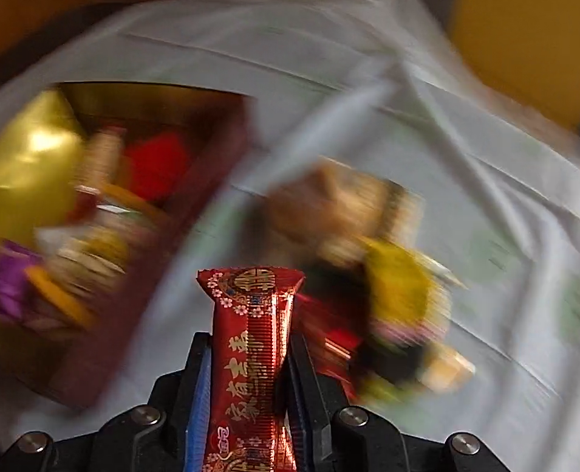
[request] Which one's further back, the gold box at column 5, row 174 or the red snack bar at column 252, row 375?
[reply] The gold box.
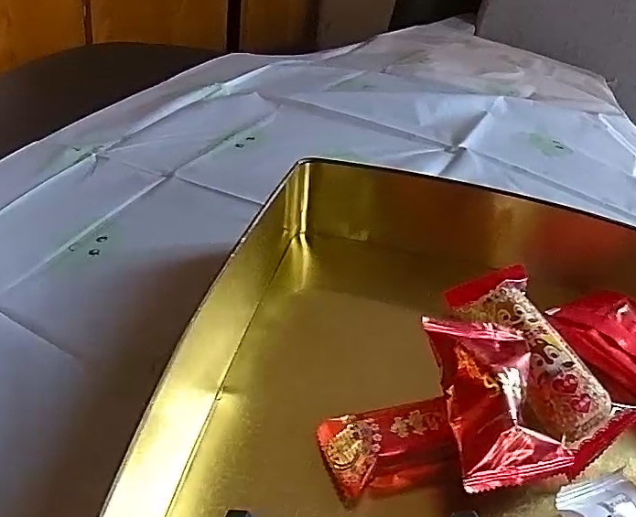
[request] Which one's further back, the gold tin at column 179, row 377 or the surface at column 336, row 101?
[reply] The surface at column 336, row 101.
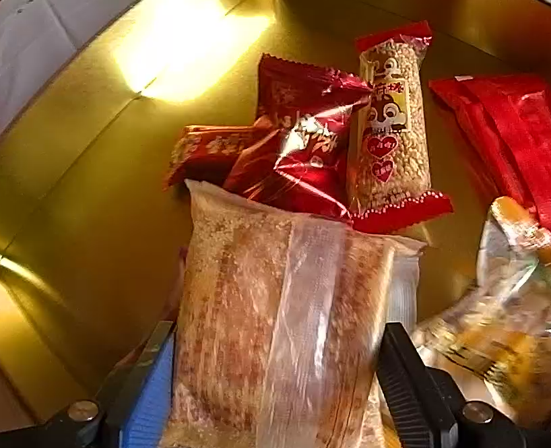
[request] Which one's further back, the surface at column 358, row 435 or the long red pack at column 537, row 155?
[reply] The long red pack at column 537, row 155.
